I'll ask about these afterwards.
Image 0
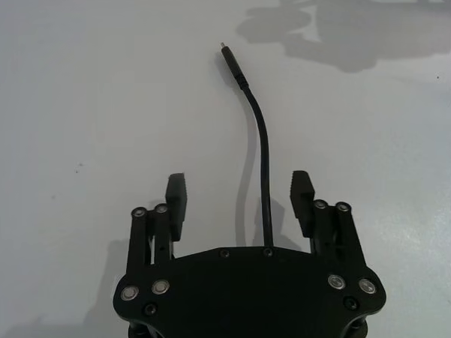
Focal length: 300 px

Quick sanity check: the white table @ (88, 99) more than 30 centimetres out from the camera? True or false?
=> false
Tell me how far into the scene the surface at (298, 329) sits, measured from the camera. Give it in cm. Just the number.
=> 9.5
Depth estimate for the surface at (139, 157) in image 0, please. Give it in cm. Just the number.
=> 21.6
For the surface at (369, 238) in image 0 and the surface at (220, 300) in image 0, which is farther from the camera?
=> surface at (369, 238) in image 0
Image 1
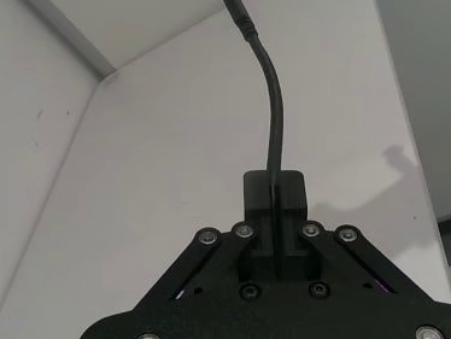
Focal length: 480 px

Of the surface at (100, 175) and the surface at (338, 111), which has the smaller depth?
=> surface at (338, 111)
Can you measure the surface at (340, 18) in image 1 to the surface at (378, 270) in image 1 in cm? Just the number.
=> 51.7
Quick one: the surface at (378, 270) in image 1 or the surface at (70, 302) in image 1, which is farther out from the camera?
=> surface at (70, 302) in image 1
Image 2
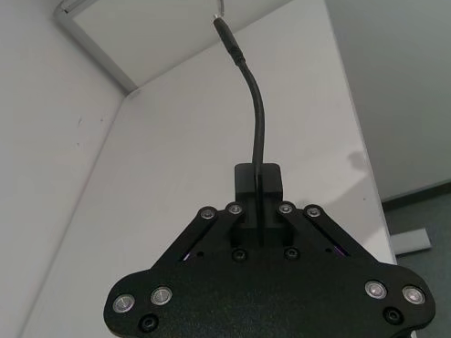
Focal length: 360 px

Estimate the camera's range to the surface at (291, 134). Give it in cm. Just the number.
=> 47.8
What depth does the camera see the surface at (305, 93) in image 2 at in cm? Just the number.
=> 52.1
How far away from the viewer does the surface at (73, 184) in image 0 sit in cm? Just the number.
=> 20.8
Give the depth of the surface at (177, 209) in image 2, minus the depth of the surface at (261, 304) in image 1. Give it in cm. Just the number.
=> 41.7
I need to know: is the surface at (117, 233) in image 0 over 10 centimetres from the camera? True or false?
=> true
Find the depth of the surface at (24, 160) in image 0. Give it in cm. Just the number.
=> 21.6
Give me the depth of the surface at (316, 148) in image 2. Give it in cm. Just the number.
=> 43.5
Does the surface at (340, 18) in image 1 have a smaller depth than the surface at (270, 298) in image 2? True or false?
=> false
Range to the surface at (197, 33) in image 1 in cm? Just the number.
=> 85.9
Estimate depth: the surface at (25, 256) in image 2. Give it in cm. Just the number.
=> 62.6
